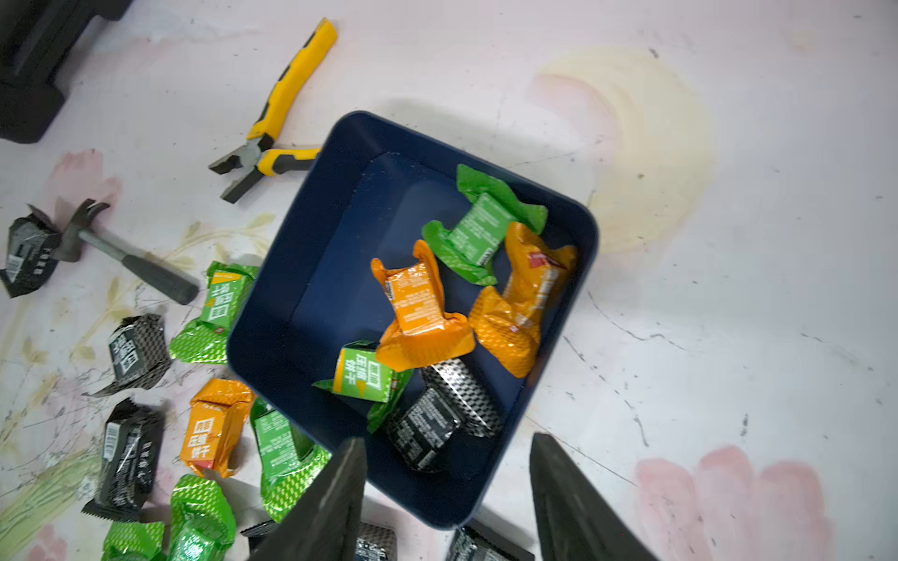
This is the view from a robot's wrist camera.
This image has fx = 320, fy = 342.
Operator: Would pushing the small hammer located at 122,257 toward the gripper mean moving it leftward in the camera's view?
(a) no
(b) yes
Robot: a
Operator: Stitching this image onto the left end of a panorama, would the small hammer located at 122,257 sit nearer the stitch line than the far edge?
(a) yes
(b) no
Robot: b
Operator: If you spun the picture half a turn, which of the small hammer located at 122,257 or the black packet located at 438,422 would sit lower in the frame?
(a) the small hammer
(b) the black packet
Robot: a
